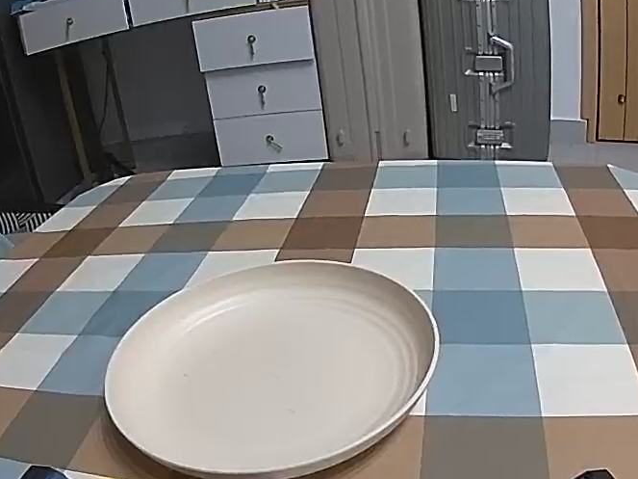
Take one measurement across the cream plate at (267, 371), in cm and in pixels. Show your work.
True size ~ 20.7 cm
Edge pixels: (107, 411), (438, 334)
Apparent size = sqrt((438 - 107)**2 + (411 - 334)**2) = 340 px
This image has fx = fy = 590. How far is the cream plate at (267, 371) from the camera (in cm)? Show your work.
Depth = focal length * true size / apparent size = 590 * 20.7 / 340 = 35.9 cm
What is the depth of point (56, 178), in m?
2.385
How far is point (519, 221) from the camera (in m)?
0.530
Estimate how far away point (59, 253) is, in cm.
59.5
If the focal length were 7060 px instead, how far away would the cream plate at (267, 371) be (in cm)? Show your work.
Depth = focal length * true size / apparent size = 7060 * 20.7 / 340 = 429.8 cm
